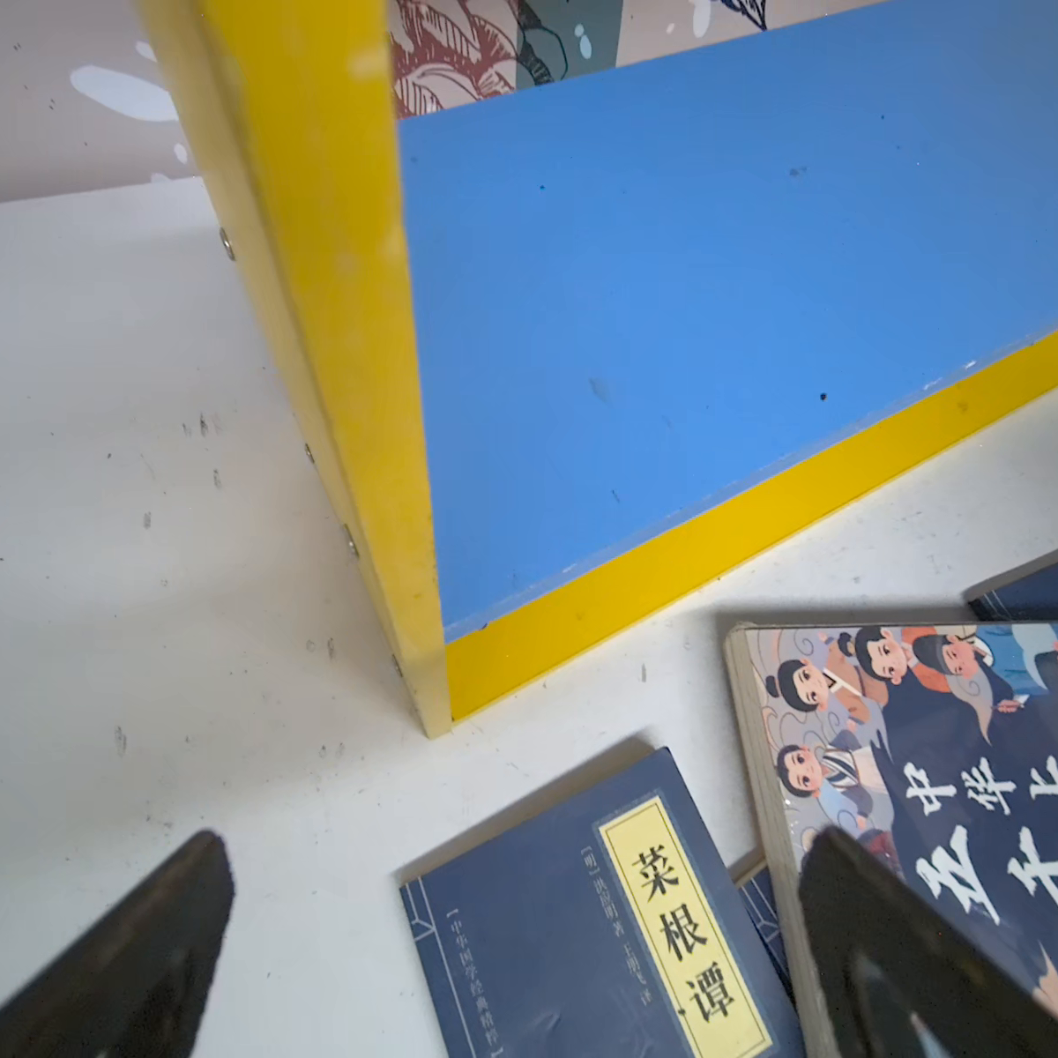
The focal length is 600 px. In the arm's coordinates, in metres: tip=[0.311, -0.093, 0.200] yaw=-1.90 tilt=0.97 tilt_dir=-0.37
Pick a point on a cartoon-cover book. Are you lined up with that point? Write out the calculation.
Cartoon-cover book: at (1045, 825)
Spot straight below the gripper: (477, 865)
Error right in the image: about 0.241 m
Error up in the image: about 0.013 m
Image right, in the arm's axes = (cos(yaw), sin(yaw)) = (cos(-1.90), sin(-1.90)) = (-0.323, -0.946)
Image up, in the arm's axes = (-sin(yaw), cos(yaw)) = (0.946, -0.323)
Move = error right * image right + error up * image up = 0.241 * (-0.323, -0.946) + 0.013 * (0.946, -0.323) = (-0.066, -0.232) m
Target = tip + move = (0.311, -0.093) + (-0.066, -0.232) = (0.245, -0.325) m
Length of the move = sqrt((-0.066)^2 + (-0.232)^2) = 0.241 m
Lined up (within 0.02 m)? 0.241 >= 0.02, so no
